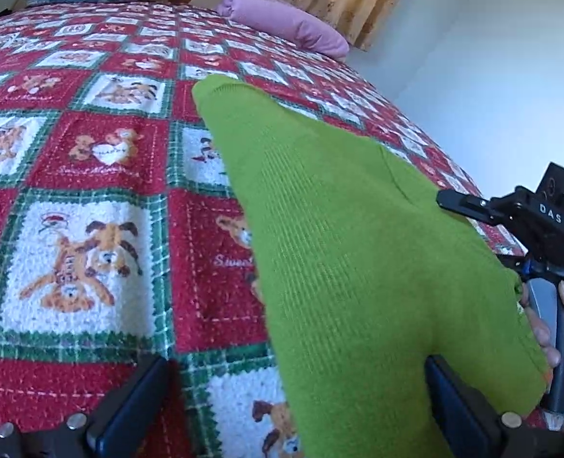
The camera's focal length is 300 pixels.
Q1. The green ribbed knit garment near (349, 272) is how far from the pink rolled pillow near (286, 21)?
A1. That's roughly 1159 mm.

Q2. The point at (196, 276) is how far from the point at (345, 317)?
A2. That's roughly 72 mm.

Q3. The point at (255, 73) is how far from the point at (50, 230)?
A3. That's roughly 402 mm.

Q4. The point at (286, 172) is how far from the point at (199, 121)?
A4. That's roughly 146 mm.

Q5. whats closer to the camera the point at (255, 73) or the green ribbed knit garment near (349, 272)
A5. The green ribbed knit garment near (349, 272) is nearer.

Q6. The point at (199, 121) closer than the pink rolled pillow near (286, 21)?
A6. yes

